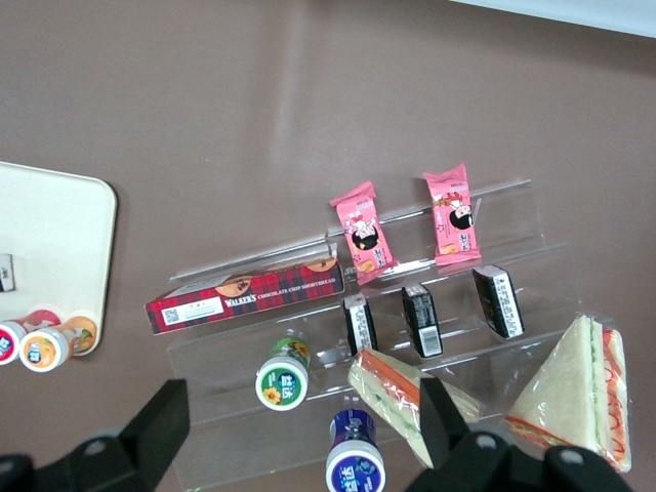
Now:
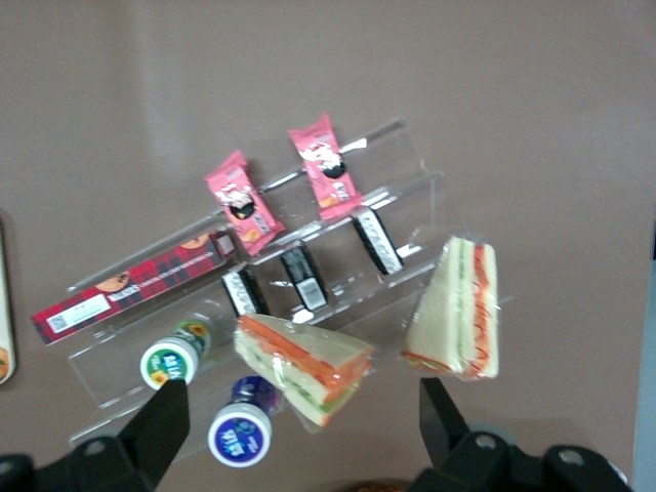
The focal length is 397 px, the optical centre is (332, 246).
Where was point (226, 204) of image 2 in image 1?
[349, 232]
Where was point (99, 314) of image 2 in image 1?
[212, 315]
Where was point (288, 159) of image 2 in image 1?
[407, 196]
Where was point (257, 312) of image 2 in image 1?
[373, 347]
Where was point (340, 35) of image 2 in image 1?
[484, 88]
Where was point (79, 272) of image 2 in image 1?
[180, 263]
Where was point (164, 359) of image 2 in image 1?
[281, 378]
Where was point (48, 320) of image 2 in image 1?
[162, 311]
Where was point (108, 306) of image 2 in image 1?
[221, 310]
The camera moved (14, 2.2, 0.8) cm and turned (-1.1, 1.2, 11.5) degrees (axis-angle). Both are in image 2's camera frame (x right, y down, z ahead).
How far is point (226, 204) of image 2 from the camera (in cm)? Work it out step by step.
Match in image 1: (349, 232)
Lens distortion: small
With the camera's turn undone = (349, 232) rotated by (1.1, -1.2, -11.5) degrees = (337, 222)
Shift in x = 337 − 226 = 111 px
Pixels from centre = 337 − 332 = 5 px
Depth = (focal length × move right − pixels from centre × move ahead) ÷ shift = (397 × 14 − 5 × 0.8) ÷ 111 = (5558 − 4) ÷ 111 = 5554 ÷ 111 = 50.0 cm
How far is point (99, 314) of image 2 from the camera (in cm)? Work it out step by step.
Match in image 1: (212, 315)
Lens distortion: small
With the camera's turn undone = (212, 315) rotated by (1.1, -1.2, -11.5) degrees = (219, 331)
Shift in x = 219 − 99 = 120 px
Pixels from centre = 219 − 332 = -113 px
Depth = (focal length × move right − pixels from centre × move ahead) ÷ shift = (397 × 14 − (-113) × 0.8) ÷ 120 = (5558 − (-90.4)) ÷ 120 = 5648.4 ÷ 120 = 47.1 cm
